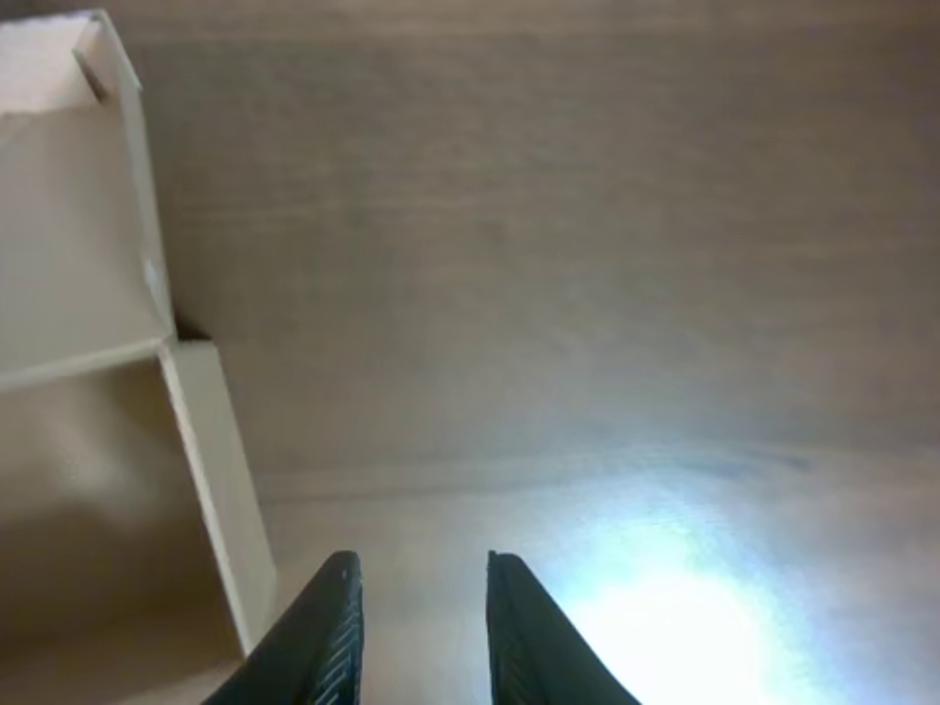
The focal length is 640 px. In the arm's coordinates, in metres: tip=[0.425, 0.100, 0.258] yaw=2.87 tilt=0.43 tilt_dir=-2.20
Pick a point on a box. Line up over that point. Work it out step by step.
Box: pixel (38, 557)
Where the gripper would land: (354, 397)
Offset right in the image ~ -0.169 m
Offset up in the image ~ -0.086 m
Image right, in the arm's axes = (cos(yaw), sin(yaw)) = (cos(2.87), sin(2.87)) = (-0.963, 0.268)
Image up, in the arm's axes = (-sin(yaw), cos(yaw)) = (-0.268, -0.963)
Move = offset right * image right + offset up * image up = -0.169 * (-0.963, 0.268) + (-0.086) * (-0.268, -0.963) = (0.186, 0.038) m
Goal = tip + move = (0.425, 0.100) + (0.186, 0.038) = (0.611, 0.138) m
Distance to move = sqrt(0.186**2 + 0.038**2) = 0.190 m
Lined up before moving (within 0.02 m)? 0.190 >= 0.02, so no
